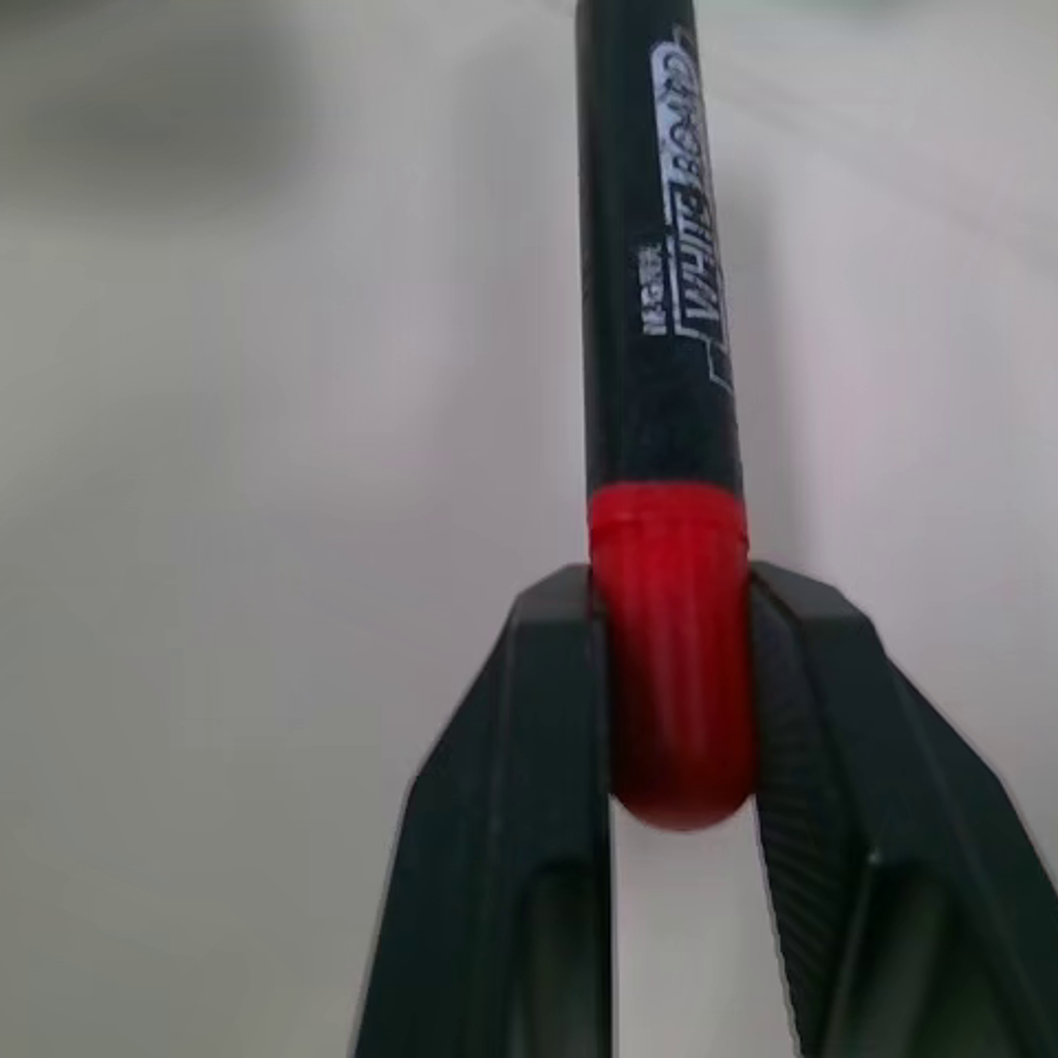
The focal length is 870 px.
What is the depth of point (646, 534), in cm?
8.9
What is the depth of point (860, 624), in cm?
7.6
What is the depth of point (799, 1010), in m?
0.073
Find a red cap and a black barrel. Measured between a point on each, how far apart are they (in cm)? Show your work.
Red cap: at (668, 664), depth ~ 8.4 cm
Black barrel: at (660, 263), depth ~ 10.0 cm
Gap in the image plane ~ 4.3 cm
Depth gap = 10.0 - 8.4 = 1.6 cm
Distance = sqrt(gap in the image plane**2 + depth gap**2) = sqrt(4.3**2 + 1.6**2) = 4.6 cm
